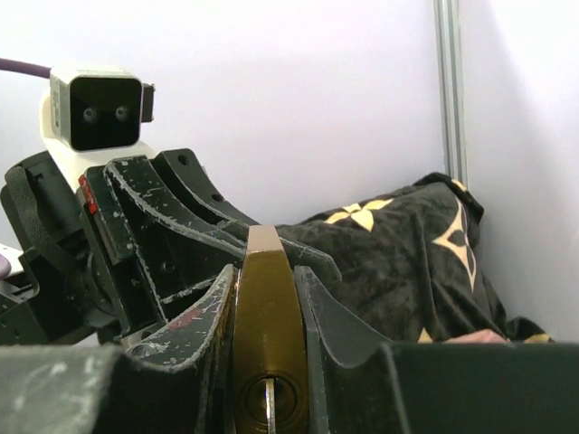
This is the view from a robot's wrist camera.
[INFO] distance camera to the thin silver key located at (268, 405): 9.0 cm
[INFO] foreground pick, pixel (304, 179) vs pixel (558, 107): Pixel (558, 107)
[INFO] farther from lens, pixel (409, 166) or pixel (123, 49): Pixel (409, 166)
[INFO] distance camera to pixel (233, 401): 8.8 cm
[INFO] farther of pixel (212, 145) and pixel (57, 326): Pixel (212, 145)
